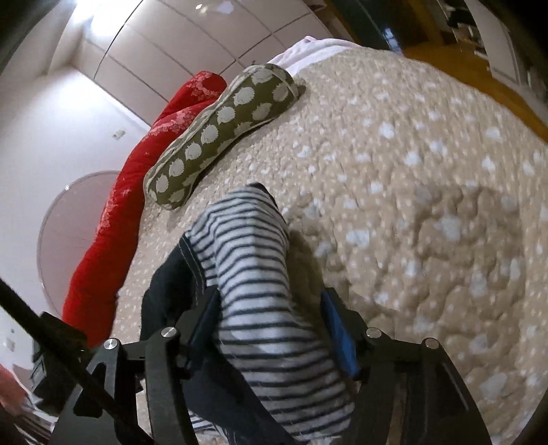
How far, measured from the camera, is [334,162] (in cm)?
17.0

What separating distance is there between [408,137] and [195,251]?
7.02 inches

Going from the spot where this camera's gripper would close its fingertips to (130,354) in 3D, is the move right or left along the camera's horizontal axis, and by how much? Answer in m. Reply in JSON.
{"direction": "left", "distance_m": 0.057}

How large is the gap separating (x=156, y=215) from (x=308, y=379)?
0.651m

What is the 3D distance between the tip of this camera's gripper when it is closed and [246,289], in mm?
36

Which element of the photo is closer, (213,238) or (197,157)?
(213,238)

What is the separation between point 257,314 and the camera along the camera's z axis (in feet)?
0.298

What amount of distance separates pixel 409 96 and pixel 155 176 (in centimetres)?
46.0

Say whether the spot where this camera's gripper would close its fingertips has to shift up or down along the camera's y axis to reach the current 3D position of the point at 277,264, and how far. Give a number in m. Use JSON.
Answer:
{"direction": "up", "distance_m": 0.021}

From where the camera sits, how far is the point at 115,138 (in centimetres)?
155.2

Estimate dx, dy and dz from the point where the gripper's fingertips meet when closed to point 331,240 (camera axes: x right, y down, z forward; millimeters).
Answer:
(40, -33, 8)

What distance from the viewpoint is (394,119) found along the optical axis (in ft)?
0.447

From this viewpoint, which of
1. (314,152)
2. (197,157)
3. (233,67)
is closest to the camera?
(314,152)

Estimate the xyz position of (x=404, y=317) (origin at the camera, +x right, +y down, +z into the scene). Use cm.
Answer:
(6.9, 4.2, 8.6)

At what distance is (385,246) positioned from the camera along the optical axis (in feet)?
0.361

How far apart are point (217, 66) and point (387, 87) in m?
2.025

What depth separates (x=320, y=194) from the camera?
0.164m

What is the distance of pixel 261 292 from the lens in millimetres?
96

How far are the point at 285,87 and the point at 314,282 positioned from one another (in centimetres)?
34.2

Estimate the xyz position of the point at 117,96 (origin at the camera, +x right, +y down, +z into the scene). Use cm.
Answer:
(-175.2, -160.7, 152.0)

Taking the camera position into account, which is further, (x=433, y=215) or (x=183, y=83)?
(x=183, y=83)

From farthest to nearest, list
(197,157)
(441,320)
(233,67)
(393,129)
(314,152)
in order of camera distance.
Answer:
(233,67) → (197,157) → (314,152) → (393,129) → (441,320)

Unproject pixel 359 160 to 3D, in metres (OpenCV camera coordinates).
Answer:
(0.071, -0.060, 0.149)

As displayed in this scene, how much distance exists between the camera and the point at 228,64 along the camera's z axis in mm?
1443

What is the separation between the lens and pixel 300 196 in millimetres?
182

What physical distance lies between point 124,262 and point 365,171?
682 millimetres

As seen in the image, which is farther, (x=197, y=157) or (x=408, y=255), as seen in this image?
(x=197, y=157)
